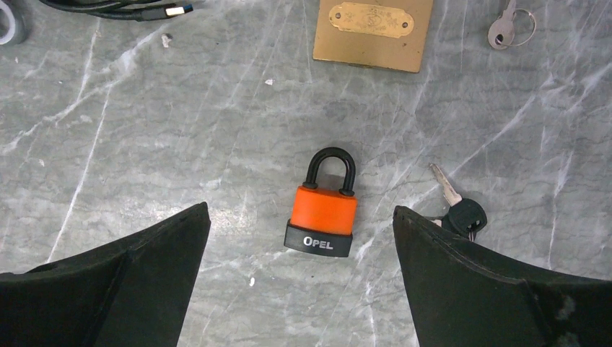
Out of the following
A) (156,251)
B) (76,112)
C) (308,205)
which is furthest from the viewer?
(76,112)

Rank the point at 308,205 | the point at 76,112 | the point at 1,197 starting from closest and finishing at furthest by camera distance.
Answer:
the point at 308,205 → the point at 76,112 → the point at 1,197

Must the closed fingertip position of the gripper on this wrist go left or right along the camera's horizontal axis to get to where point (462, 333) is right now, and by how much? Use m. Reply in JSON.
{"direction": "right", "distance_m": 0.045}

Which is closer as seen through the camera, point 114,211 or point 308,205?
point 308,205

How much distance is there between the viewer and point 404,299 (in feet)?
0.792

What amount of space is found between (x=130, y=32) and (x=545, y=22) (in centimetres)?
27.0

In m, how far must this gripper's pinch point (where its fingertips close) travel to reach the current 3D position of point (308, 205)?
0.060

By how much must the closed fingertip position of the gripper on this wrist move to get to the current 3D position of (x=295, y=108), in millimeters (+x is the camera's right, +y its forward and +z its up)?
(-5, 67, 62)

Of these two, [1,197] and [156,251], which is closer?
[156,251]

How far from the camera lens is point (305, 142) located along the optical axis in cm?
22.0

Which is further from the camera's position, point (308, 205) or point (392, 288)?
point (392, 288)

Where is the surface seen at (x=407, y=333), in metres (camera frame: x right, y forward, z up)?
(0.076, 0.248, -0.129)

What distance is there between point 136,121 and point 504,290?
0.799ft

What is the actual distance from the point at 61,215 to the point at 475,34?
334 mm

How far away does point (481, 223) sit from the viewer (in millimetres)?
210

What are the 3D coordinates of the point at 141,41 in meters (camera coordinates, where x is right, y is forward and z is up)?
(-0.118, 0.215, 0.090)

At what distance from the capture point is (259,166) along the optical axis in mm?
228

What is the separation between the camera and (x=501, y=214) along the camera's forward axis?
220 millimetres

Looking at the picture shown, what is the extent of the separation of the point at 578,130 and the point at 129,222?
0.330 metres

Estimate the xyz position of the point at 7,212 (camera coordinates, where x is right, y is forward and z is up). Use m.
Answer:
(-0.250, 0.255, -0.034)

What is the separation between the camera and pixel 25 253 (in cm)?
26.3

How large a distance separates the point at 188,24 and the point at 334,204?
15.5 centimetres

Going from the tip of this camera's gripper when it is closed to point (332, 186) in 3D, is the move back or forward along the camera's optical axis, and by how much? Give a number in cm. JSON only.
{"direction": "forward", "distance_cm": 7.5}

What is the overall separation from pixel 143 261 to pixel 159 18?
0.171 m

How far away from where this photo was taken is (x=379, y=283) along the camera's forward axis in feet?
0.788

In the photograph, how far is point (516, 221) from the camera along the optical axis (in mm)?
220

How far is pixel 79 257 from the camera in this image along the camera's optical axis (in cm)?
8.5
